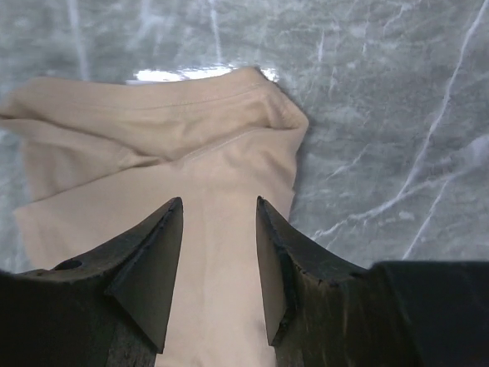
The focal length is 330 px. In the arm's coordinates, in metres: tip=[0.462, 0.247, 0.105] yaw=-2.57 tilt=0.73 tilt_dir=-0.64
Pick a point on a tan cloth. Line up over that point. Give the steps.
Tan cloth: at (165, 134)
Where the gripper would land: (257, 171)
Gap right in the image ≈ -0.071 m
Gap up in the image ≈ 0.023 m
Image right, in the arm's axes = (cos(yaw), sin(yaw)) = (cos(-2.57), sin(-2.57)) = (-0.841, -0.541)
Image up, in the arm's axes = (-sin(yaw), cos(yaw)) = (0.541, -0.841)
Move = gap right * image right + gap up * image up = -0.071 * (-0.841, -0.541) + 0.023 * (0.541, -0.841) = (0.072, 0.019) m
Target = tip + move = (0.462, 0.247) + (0.072, 0.019) = (0.534, 0.266) m
Distance to move = sqrt(0.072^2 + 0.019^2) = 0.074 m
Lined up before the move (within 0.02 m)? 0.074 >= 0.02, so no
